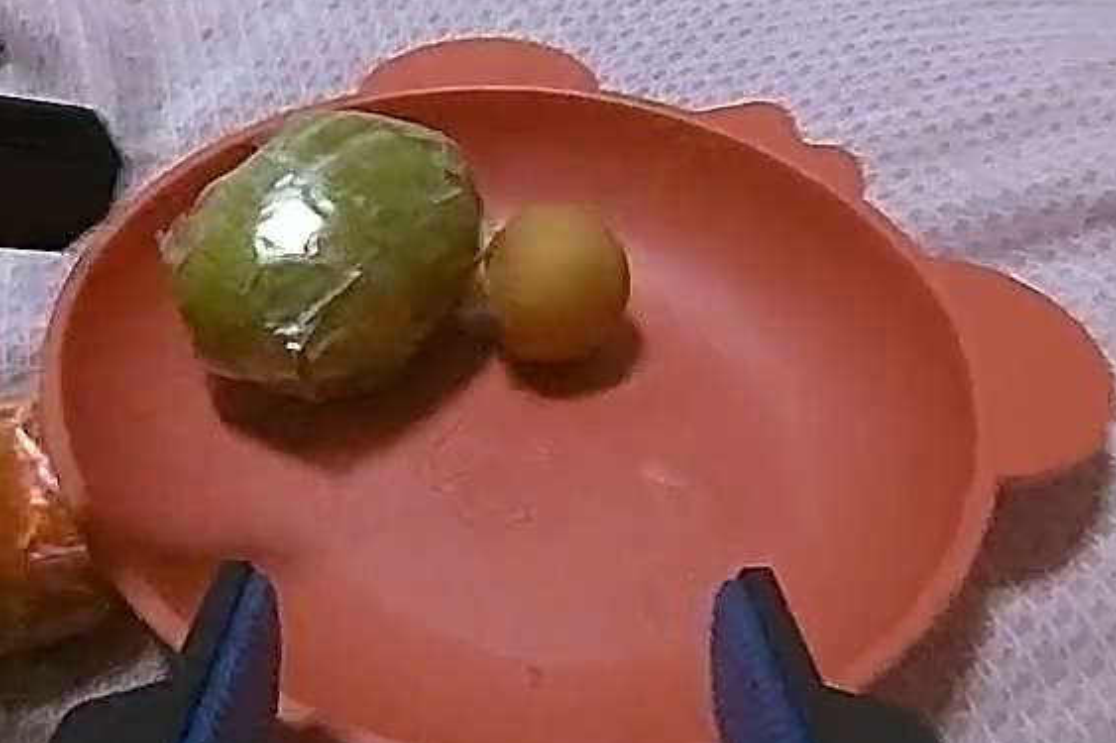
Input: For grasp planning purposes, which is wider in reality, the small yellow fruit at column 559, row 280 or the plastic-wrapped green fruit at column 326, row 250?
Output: The plastic-wrapped green fruit.
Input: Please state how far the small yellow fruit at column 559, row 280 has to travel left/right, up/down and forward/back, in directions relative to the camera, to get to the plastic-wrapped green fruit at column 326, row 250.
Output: Left by 3.7 cm, up by 0.5 cm, back by 0.9 cm.
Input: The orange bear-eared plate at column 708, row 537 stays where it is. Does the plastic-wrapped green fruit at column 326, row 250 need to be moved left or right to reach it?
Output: Right.
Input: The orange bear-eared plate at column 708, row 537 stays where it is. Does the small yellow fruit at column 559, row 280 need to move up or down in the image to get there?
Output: Down.
